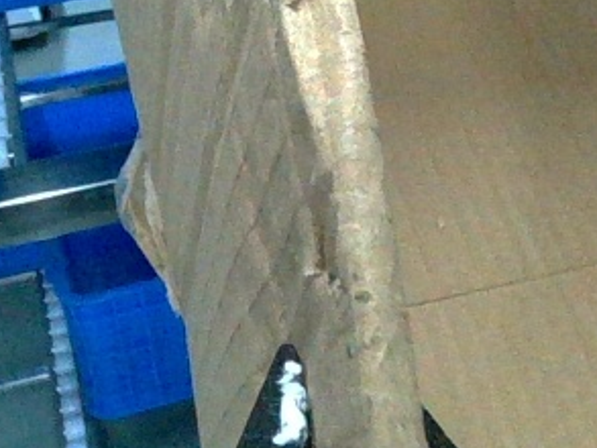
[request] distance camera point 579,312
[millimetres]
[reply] The camera is 282 mm from point 579,312.
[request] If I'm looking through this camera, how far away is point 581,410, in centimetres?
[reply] Somewhere near 27 cm.
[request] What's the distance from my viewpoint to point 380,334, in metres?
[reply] I'd say 0.07 m.
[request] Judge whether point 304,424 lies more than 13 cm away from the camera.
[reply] no
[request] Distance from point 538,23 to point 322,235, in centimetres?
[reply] Looks like 28 cm.
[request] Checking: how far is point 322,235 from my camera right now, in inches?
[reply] It's roughly 3 in from the lens.
